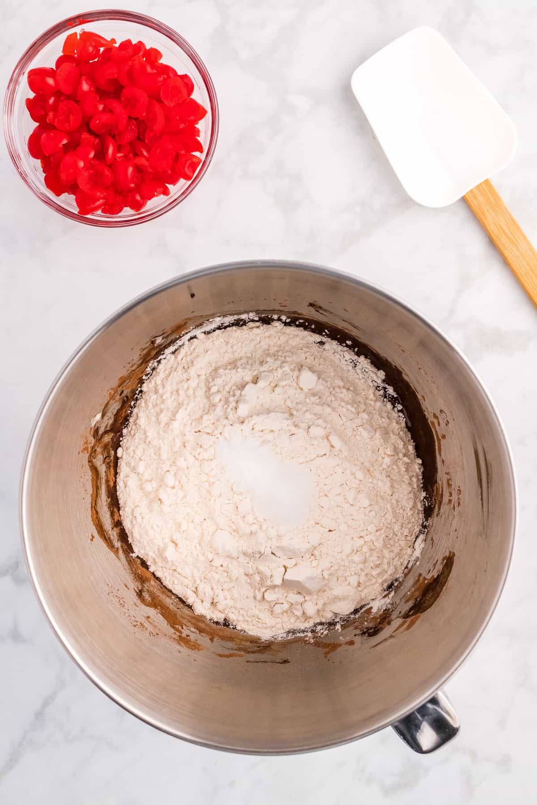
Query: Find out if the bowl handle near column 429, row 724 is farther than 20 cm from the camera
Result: yes
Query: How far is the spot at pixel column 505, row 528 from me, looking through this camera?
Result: The spot at pixel column 505, row 528 sits about 32.4 cm away.
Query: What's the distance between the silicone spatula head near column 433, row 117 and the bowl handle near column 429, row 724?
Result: Best guess: 31.0 cm.
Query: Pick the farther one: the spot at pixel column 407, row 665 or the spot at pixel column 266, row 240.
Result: That would be the spot at pixel column 266, row 240.
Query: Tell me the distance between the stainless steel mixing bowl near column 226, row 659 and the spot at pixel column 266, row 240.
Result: approx 21.6 cm
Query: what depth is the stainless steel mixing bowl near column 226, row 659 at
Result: Depth: 37.1 cm.
